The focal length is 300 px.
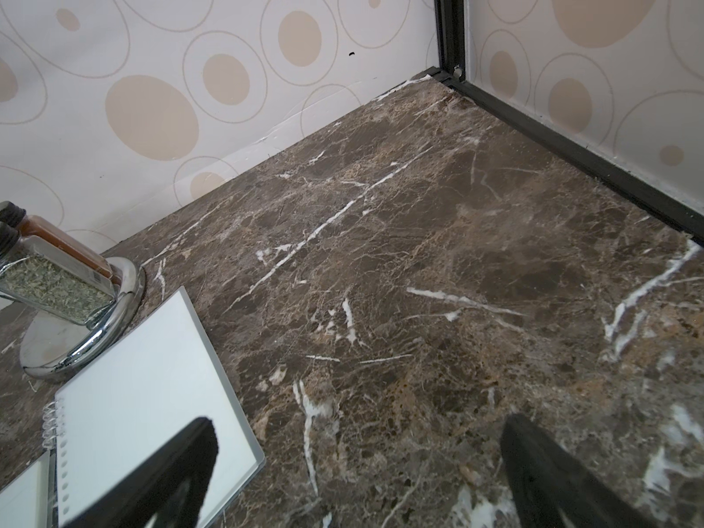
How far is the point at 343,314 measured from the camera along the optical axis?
0.249 m

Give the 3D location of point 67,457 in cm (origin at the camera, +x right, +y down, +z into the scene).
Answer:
(-24.7, 15.7, 26.3)

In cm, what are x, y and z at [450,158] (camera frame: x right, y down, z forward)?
(10.5, -10.4, 31.0)

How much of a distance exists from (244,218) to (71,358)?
223mm

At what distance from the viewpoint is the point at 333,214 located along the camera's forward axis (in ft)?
1.052

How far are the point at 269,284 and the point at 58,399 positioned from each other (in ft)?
0.786

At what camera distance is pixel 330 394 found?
217mm

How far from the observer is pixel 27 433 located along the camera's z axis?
30.0 centimetres

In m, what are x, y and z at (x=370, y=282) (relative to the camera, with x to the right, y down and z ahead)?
(0.016, 0.015, 0.257)

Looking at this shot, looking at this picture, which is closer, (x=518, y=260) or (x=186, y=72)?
(x=518, y=260)

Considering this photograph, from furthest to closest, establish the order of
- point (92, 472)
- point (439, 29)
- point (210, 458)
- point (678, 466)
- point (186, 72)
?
point (439, 29)
point (186, 72)
point (92, 472)
point (678, 466)
point (210, 458)

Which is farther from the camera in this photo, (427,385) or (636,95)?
(636,95)

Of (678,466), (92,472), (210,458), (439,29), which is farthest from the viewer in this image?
(439,29)

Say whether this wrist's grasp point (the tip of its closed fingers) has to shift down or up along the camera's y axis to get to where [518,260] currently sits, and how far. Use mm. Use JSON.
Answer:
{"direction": "up", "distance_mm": 53}

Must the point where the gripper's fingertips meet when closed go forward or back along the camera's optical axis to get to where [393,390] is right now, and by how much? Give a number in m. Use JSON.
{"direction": "forward", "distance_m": 0.108}

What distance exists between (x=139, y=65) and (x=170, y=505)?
0.458 meters

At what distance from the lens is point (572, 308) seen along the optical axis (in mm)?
193

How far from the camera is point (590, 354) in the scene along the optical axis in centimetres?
17.6

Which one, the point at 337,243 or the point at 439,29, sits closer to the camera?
the point at 337,243

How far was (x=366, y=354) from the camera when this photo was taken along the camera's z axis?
0.734 ft

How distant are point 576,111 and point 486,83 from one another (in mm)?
156

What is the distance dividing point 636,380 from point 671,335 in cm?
3.5

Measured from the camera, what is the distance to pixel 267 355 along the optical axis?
254 millimetres

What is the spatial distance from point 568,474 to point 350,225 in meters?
0.255

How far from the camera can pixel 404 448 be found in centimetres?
18.3

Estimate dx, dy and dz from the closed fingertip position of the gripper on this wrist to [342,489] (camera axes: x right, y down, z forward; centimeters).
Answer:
(-0.9, 7.9, 8.7)

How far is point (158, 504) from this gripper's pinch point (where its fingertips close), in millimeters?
54
